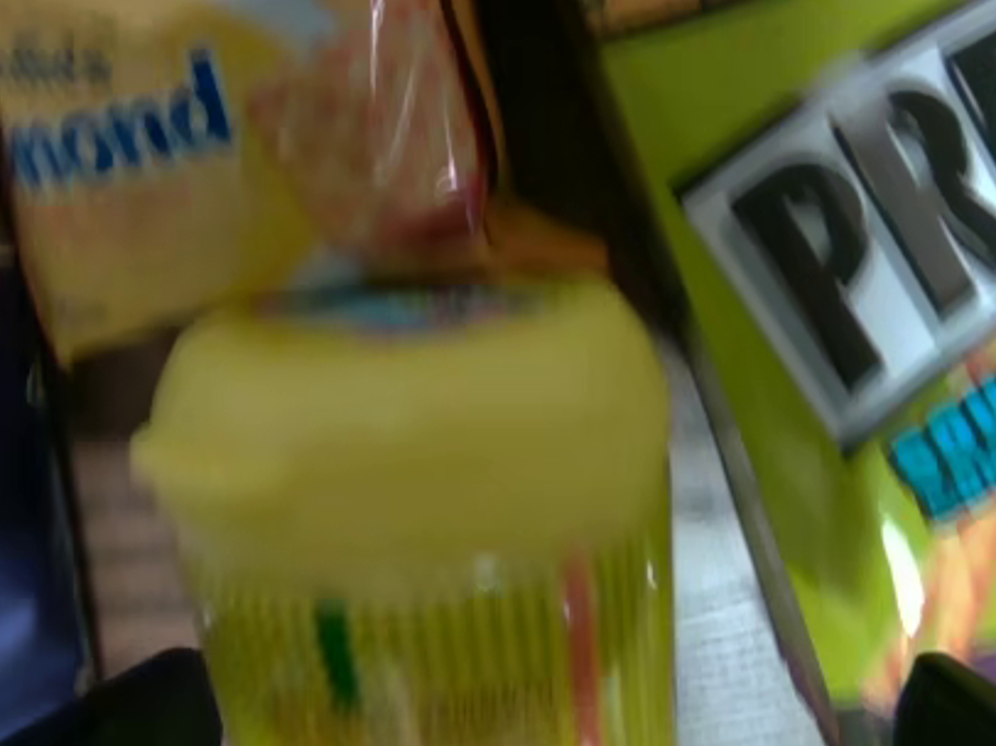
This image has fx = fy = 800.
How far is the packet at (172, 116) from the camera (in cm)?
8.2
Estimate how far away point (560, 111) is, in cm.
10.9
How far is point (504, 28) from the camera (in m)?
0.10
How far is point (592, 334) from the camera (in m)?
0.08
